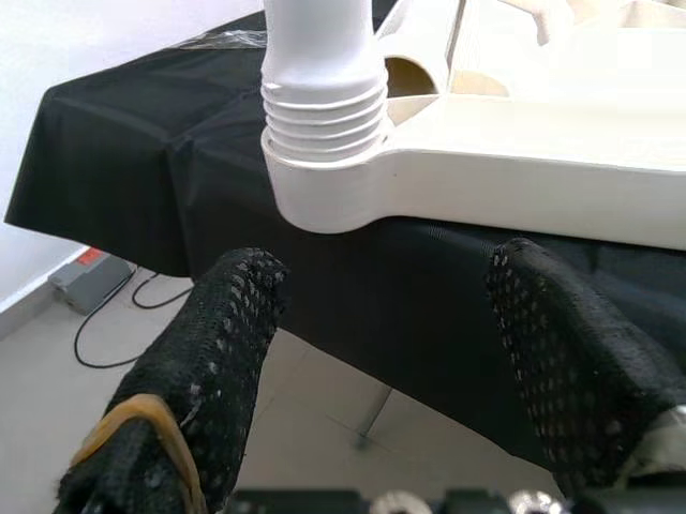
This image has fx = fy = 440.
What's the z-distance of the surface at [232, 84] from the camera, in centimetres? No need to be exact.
approximately 34 centimetres
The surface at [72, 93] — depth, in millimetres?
approximately 331 millimetres
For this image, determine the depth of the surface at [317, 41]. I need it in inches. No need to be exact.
approximately 6 inches
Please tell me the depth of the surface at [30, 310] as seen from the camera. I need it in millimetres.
approximately 1055 millimetres
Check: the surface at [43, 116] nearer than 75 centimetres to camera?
yes
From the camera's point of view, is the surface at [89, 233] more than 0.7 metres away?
no
